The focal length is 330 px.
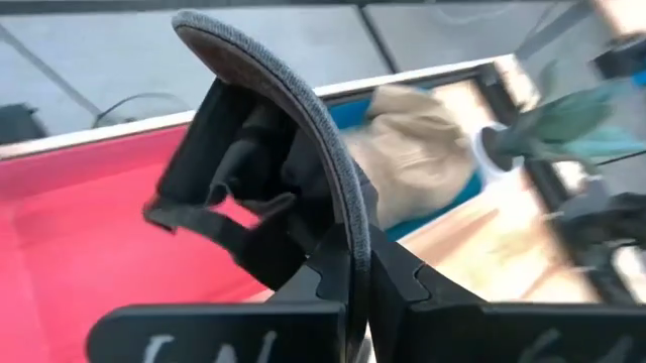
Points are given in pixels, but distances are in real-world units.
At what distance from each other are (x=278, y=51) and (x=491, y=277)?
1522 millimetres

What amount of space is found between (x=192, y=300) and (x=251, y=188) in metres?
0.27

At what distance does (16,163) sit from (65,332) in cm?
15.6

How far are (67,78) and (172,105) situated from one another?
1.179 feet

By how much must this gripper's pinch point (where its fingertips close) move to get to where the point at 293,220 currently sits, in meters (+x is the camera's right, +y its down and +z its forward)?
(-0.023, -0.005, 0.017)

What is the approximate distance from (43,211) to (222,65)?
0.33m

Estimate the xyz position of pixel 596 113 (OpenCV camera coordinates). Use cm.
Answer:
(31.6, -8.4, 37.8)

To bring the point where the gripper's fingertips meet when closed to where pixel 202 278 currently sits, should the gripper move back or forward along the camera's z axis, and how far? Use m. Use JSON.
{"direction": "forward", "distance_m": 0.245}

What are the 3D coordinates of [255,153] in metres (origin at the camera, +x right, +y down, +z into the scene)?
(-0.027, -0.012, 0.125)

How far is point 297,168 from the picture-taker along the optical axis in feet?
0.41

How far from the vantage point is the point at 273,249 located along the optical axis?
0.412 ft

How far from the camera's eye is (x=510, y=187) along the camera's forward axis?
614 millimetres

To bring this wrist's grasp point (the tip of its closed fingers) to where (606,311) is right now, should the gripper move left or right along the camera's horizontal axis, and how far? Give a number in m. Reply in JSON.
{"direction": "right", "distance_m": 0.021}

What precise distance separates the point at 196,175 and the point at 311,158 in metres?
0.04

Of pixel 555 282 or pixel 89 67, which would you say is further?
pixel 89 67

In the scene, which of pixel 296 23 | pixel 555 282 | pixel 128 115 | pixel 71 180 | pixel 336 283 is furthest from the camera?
pixel 296 23

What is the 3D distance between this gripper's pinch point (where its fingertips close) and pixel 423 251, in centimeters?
40.6

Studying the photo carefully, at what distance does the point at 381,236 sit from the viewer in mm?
94

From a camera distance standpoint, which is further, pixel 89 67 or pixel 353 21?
pixel 353 21

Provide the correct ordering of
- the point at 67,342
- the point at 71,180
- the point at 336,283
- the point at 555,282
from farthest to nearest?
the point at 555,282 > the point at 71,180 > the point at 67,342 > the point at 336,283

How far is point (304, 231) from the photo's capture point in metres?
0.12

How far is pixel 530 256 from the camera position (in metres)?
0.57

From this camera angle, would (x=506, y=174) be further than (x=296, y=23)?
No

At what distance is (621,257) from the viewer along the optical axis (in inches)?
26.30

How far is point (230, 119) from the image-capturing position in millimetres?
125

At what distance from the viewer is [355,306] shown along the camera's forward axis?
83 millimetres

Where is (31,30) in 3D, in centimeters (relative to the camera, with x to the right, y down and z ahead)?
(-108.2, -56.8, 119.3)
